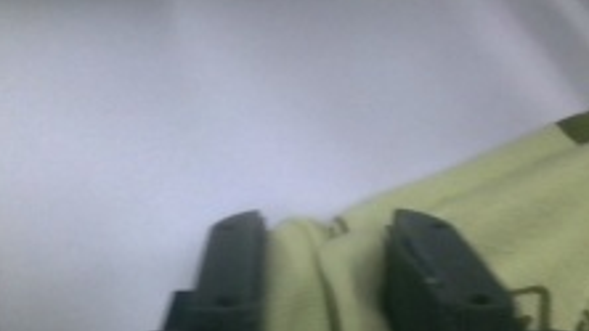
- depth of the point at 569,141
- 119 mm
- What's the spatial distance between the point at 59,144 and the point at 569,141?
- 108 mm
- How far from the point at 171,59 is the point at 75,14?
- 36 mm
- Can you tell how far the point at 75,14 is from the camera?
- 157 mm
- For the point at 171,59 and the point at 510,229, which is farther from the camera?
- the point at 171,59
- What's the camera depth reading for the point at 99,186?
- 117 mm
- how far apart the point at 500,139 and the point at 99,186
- 84 mm
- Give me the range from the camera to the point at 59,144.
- 128 mm
